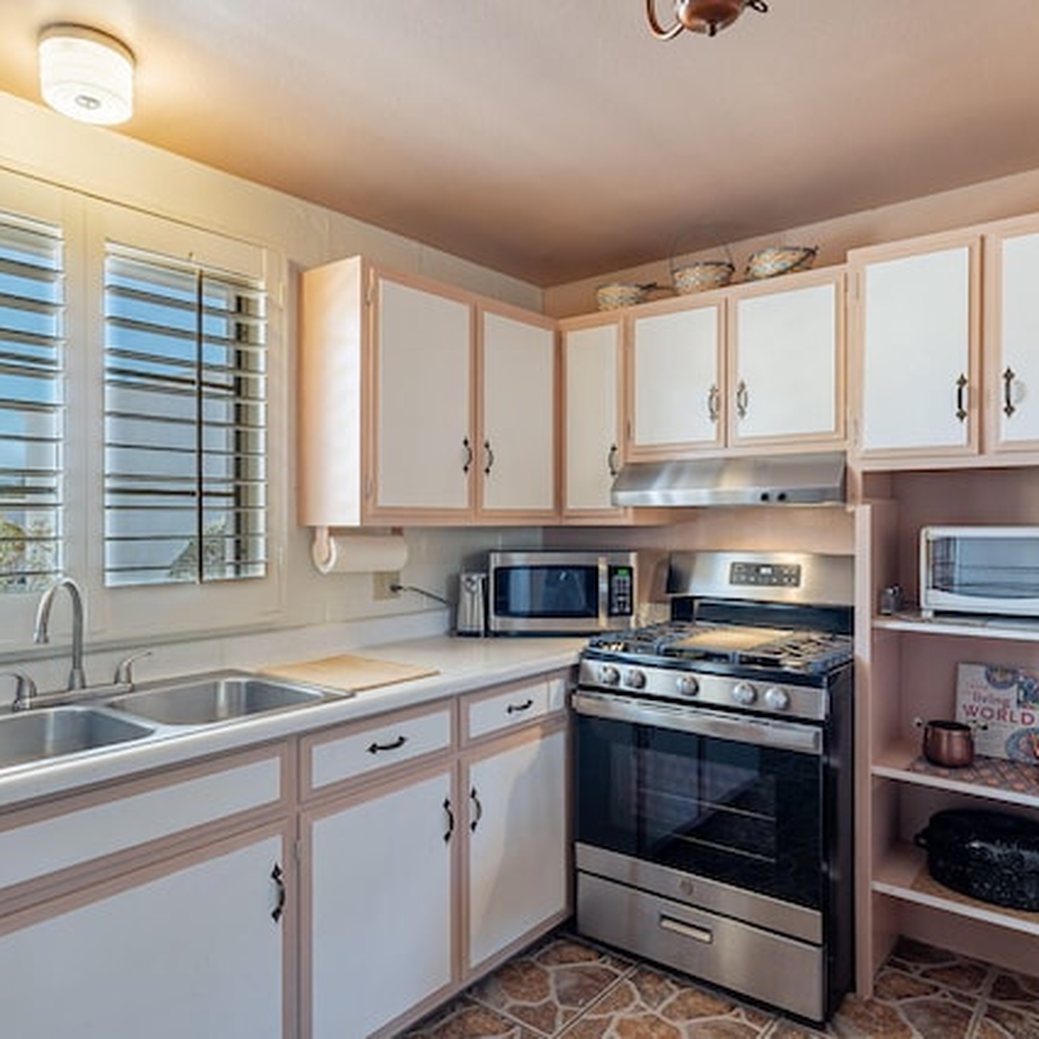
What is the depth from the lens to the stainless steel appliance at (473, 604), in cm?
293.2
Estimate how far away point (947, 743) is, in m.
2.32
